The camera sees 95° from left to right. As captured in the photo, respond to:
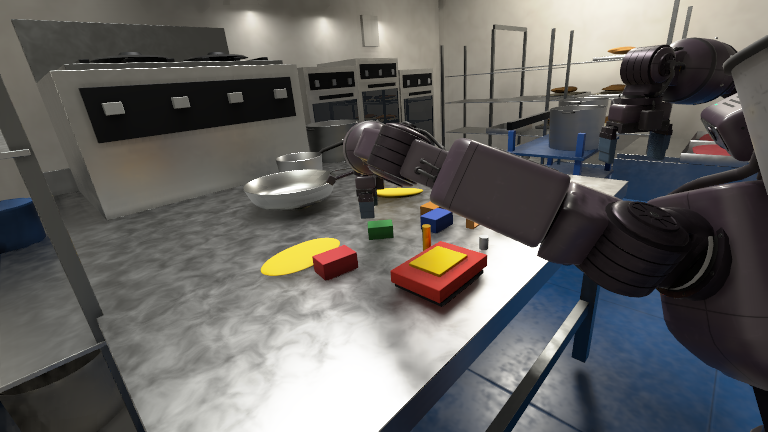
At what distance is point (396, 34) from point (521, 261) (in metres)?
5.492

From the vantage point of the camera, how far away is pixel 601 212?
18.27 inches

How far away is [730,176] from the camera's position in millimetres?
447

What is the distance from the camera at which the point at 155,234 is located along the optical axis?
123.2cm

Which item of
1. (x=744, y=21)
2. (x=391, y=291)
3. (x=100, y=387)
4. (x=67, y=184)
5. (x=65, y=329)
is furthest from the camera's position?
(x=744, y=21)

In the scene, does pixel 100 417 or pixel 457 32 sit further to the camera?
pixel 457 32

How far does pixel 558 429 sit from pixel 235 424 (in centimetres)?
141.3

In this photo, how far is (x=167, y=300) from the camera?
0.823 metres

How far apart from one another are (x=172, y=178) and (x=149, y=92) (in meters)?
0.359

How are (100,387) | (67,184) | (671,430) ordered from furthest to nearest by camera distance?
(67,184) → (671,430) → (100,387)

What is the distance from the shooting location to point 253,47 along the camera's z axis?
156.76 inches

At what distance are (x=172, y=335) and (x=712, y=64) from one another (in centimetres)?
115.9

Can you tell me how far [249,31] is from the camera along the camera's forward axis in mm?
3917

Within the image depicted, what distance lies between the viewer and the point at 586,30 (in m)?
4.717

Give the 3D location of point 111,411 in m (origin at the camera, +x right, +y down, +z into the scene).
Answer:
(-0.827, 0.593, 1.069)

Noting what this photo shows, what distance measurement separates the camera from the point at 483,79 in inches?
232.73

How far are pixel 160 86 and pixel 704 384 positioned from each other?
2.667 m

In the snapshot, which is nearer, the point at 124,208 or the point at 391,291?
the point at 391,291

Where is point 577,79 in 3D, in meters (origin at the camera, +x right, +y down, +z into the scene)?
(2.726, -1.923, 4.963)

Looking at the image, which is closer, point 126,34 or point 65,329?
point 65,329

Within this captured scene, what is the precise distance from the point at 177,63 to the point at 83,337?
1201mm

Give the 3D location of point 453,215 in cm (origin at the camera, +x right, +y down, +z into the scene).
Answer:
(23.4, -0.2, 118.7)

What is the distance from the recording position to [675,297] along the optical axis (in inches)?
19.16
